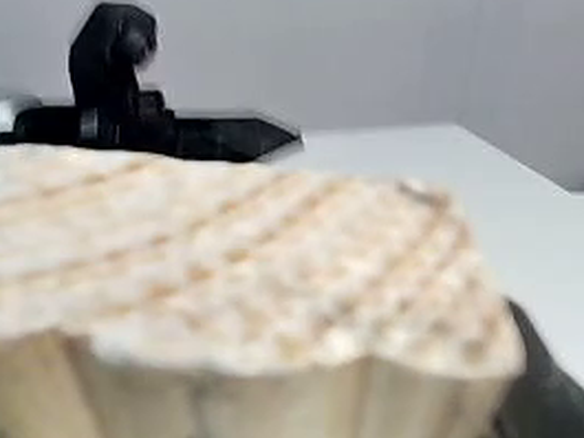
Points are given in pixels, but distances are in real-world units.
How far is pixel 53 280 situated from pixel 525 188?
0.774 m

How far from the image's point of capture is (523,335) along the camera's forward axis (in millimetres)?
72

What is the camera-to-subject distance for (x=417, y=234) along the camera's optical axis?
0.068m

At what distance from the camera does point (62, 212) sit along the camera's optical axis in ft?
0.209

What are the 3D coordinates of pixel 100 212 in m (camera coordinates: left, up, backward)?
(0.019, 0.001, -0.064)

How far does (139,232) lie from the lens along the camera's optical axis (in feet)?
0.207

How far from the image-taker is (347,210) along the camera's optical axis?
2.73 inches

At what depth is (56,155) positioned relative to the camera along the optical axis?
0.226ft

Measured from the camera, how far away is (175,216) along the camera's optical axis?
0.213 ft

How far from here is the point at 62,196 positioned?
65 millimetres

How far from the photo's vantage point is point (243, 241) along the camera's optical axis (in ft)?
0.210

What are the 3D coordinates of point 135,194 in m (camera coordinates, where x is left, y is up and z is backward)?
(0.016, 0.002, -0.067)

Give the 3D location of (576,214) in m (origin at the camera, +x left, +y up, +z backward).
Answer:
(-0.296, 0.004, -0.719)
